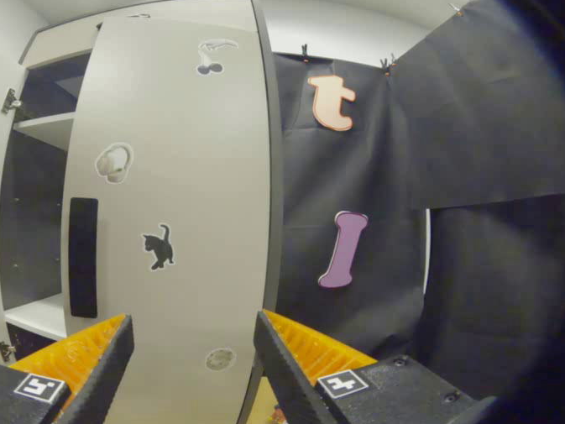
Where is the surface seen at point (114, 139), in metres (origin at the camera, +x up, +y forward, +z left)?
(0.114, 0.295, 0.218)

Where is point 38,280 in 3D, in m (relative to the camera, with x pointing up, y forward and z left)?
(-0.186, 0.394, 0.527)

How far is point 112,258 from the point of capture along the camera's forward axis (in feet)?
0.950

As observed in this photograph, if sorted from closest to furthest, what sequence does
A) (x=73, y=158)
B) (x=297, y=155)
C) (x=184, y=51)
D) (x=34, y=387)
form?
(x=34, y=387) → (x=73, y=158) → (x=184, y=51) → (x=297, y=155)

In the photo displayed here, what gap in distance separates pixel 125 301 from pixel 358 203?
2.811 feet

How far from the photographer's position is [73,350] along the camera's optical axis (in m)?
0.075

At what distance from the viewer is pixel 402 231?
0.980m

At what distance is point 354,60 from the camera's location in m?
1.042

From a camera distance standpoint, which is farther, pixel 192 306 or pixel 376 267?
pixel 376 267

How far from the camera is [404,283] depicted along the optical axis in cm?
98.2

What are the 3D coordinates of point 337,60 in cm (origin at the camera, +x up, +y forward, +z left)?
(72.9, 99.9, -30.7)

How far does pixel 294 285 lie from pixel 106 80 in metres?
0.903

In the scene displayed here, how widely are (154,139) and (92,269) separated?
217 mm

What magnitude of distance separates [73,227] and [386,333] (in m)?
1.172

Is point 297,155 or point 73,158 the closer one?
point 73,158

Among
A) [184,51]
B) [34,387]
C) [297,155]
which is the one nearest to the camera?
[34,387]

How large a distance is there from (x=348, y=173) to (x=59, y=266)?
0.983m

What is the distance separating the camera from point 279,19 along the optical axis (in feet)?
3.432

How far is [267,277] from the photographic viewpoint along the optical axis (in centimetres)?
34.7

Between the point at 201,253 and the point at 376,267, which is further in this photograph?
the point at 376,267

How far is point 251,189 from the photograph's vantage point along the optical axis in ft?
1.134

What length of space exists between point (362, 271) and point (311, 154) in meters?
0.523

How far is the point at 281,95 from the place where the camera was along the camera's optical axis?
970 millimetres
